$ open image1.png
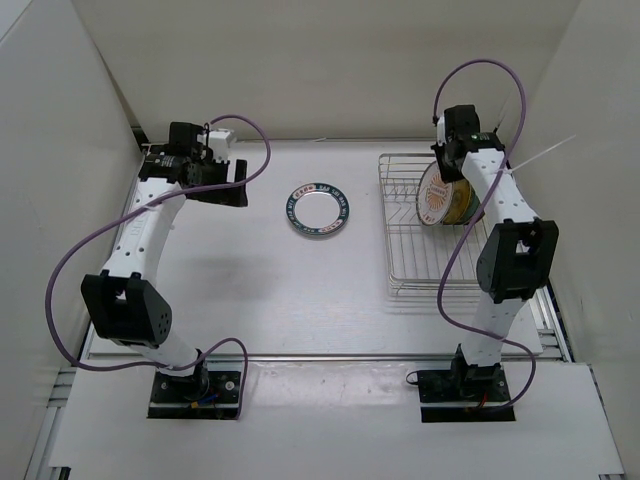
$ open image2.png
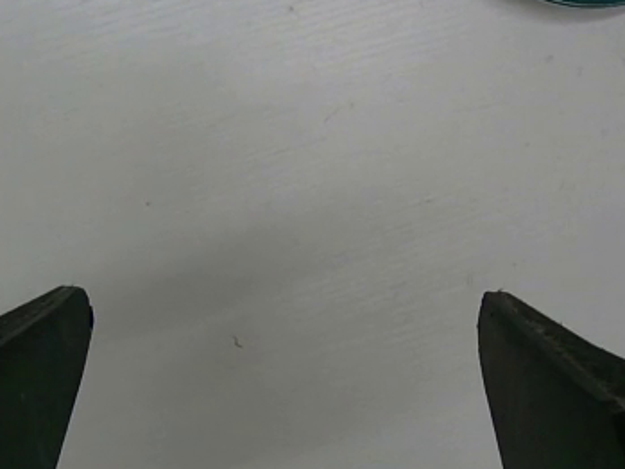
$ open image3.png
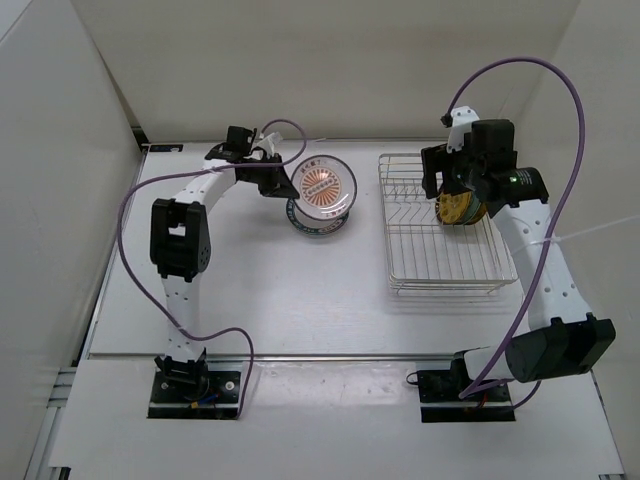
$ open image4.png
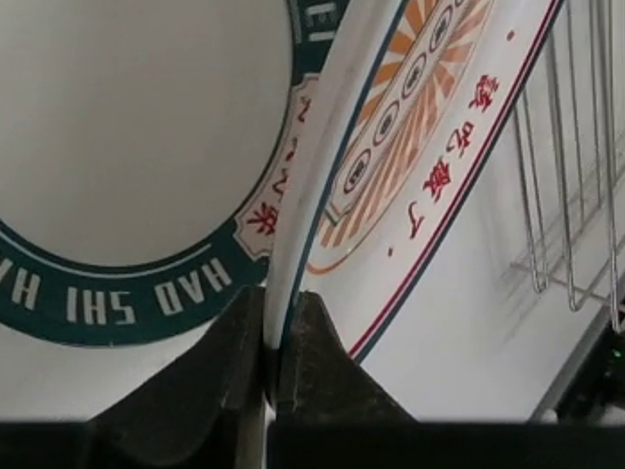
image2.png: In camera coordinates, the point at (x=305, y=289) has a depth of 36.7cm.
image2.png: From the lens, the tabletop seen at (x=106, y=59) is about 32.6cm away.
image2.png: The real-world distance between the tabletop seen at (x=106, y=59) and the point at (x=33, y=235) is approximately 9.3cm.
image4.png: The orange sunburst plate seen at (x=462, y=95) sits 20.1cm from the camera.
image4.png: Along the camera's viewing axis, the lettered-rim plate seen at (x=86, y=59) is 20.5cm out.
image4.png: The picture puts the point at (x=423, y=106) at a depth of 18.3cm.
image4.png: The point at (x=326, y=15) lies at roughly 26.7cm from the camera.
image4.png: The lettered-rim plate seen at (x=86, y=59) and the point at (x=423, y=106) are 9.9cm apart.
